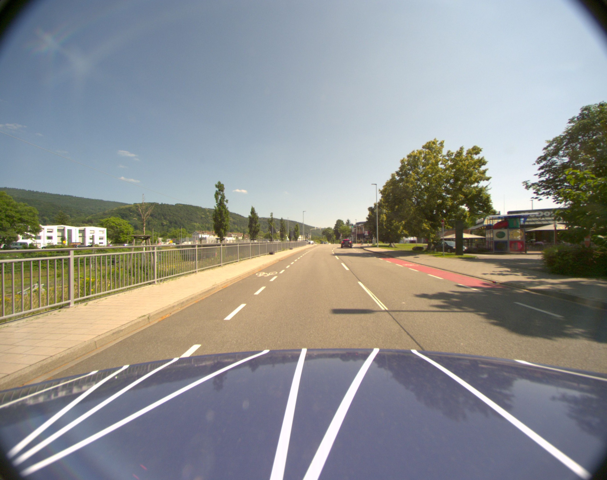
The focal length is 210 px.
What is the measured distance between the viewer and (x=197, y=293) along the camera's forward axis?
260 inches

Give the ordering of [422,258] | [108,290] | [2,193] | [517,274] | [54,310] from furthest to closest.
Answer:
1. [2,193]
2. [422,258]
3. [517,274]
4. [108,290]
5. [54,310]

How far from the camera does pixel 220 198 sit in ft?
52.4

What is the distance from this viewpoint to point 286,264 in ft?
48.3

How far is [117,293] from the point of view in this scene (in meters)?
6.04

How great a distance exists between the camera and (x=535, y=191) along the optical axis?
50.7ft

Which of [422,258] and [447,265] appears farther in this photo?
[422,258]

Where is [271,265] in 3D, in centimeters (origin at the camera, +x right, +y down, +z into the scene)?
(-229, 161, 1467)

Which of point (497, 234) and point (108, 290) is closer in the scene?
point (108, 290)

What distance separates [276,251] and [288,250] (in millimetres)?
5658

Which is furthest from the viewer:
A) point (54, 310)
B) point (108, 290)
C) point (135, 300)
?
point (108, 290)

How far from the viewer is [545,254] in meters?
8.68

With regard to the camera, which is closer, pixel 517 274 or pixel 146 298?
pixel 146 298

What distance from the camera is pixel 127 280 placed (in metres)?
7.01

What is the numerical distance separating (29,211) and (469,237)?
344 feet

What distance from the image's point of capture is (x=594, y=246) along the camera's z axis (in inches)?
322

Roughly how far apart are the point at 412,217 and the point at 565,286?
12562 mm

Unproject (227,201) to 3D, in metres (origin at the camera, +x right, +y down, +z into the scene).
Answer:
(-5.76, -3.08, 15.99)

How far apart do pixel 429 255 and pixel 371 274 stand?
418 inches

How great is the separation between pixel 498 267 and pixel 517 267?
141 centimetres

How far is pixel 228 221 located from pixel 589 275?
18.2 meters

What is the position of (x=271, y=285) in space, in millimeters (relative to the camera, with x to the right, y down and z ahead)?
(-1231, 1622, 7986)

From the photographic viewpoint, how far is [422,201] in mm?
19882
